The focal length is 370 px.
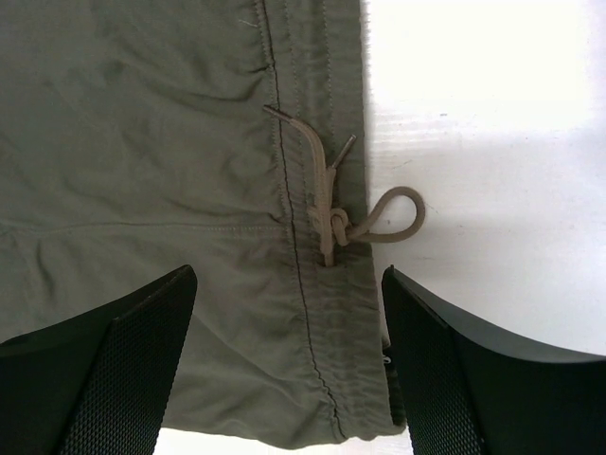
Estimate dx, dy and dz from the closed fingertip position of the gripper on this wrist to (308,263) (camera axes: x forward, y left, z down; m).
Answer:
(0.093, -0.010, 0.003)

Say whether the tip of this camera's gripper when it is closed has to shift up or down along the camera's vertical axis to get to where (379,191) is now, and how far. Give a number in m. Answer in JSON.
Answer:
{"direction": "up", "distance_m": 0.041}

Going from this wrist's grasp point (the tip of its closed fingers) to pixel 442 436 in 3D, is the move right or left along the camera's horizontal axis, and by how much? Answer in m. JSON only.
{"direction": "right", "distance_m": 0.039}

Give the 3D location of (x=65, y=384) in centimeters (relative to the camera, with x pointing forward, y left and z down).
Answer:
(6.8, 4.4, 2.8)

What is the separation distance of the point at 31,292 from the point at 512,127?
0.390 meters

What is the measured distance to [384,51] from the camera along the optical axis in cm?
19.6

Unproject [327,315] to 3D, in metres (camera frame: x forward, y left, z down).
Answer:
(0.240, -0.015, 0.053)

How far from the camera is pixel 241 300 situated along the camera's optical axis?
26.5 centimetres

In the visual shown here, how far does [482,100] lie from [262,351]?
21.6cm

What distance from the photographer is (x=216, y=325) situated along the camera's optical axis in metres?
0.280

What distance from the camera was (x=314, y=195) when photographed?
0.720 ft

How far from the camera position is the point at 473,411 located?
71 mm

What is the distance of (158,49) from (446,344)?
0.232 m

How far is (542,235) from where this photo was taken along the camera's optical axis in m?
0.209

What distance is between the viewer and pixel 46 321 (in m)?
0.331

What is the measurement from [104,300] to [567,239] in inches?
13.19

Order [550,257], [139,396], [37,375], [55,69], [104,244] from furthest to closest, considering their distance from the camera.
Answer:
[104,244] → [55,69] → [550,257] → [139,396] → [37,375]

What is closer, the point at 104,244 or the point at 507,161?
the point at 507,161

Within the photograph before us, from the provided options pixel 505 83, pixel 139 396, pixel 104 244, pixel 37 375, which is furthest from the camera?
pixel 104 244

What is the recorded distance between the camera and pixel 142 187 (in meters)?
0.263

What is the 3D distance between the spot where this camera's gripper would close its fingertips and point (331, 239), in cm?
7.7

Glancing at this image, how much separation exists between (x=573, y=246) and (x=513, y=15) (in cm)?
12.7

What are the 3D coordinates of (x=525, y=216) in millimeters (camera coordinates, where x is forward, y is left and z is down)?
(207, -125, -9)

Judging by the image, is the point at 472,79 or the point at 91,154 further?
the point at 91,154

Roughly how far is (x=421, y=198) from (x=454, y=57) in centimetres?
7.6

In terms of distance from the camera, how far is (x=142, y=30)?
0.737ft
